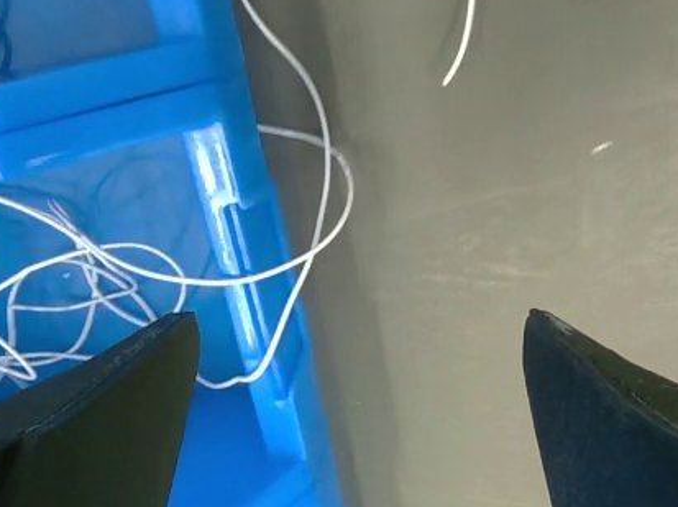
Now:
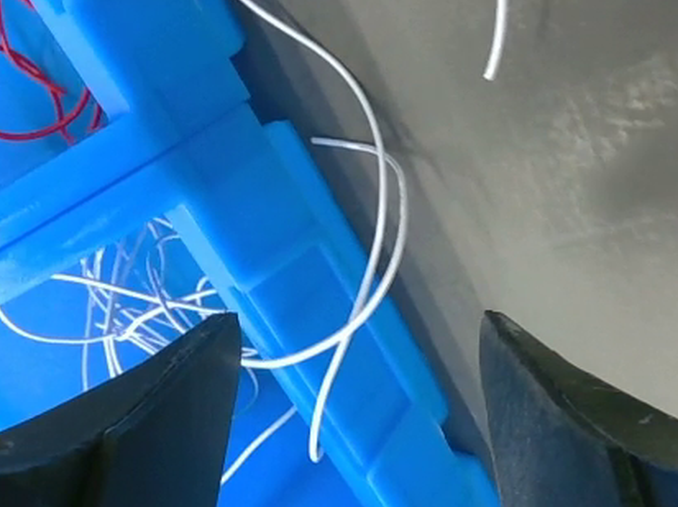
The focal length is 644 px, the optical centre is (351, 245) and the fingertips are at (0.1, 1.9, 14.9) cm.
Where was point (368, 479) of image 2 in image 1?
[288, 404]
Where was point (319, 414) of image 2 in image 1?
[276, 336]
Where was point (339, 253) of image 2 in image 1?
[279, 209]
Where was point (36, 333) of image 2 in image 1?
out of view
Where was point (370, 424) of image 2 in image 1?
[286, 355]
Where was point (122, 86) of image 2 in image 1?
[197, 16]
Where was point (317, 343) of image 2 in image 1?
[273, 269]
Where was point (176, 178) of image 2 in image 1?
[215, 102]
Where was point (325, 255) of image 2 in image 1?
[274, 206]
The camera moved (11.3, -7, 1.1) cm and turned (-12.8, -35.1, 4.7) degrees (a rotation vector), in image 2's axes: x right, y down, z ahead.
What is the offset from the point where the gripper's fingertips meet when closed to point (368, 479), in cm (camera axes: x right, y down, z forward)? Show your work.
In image 1: (288, 404)
Lens distortion: small
Corrected for the turn = (288, 404) rotated by (12.8, 35.1, -4.7) degrees = (721, 252)
Disparity in x = 721 − 368 = 353 px
Pixels from centre = 721 − 351 = 370 px
Depth = (focal length × move right − pixels from centre × move ahead) / disparity = (644 × 11.3 − 370 × 1.1) / 353 = (7277.2 − 407) / 353 = 6870.2 / 353 = 19.5 cm
Right of the camera = (x − centre x) × depth / focal length = (368 − 351) × 19.5 / 644 = 0.5 cm
Down from the camera = (y − centre y) × depth / focal length = (479 − 245) × 19.5 / 644 = 7.1 cm
Offset = (right, down, depth) − fingertips = (0.5, 7.1, 19.5) − (0.1, 1.9, 14.9) = (0.4, 5.2, 4.6) cm
Between the fingers? no
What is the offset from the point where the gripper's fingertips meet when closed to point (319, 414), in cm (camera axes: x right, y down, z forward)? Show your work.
In image 1: (276, 336)
Lens distortion: small
Corrected for the turn = (276, 336) rotated by (12.8, 35.1, -4.7) degrees = (703, 177)
Disparity in x = 703 − 319 = 384 px
Pixels from centre = 703 − 351 = 352 px
Depth = (focal length × move right − pixels from centre × move ahead) / disparity = (644 × 11.3 − 352 × 1.1) / 384 = (7277.2 − 387.2) / 384 = 6890 / 384 = 17.9 cm
Right of the camera = (x − centre x) × depth / focal length = (319 − 351) × 17.9 / 644 = -0.9 cm
Down from the camera = (y − centre y) × depth / focal length = (414 − 245) × 17.9 / 644 = 4.7 cm
Offset = (right, down, depth) − fingertips = (-0.9, 4.7, 17.9) − (0.1, 1.9, 14.9) = (-1.0, 2.8, 3.0) cm
Between the fingers? no
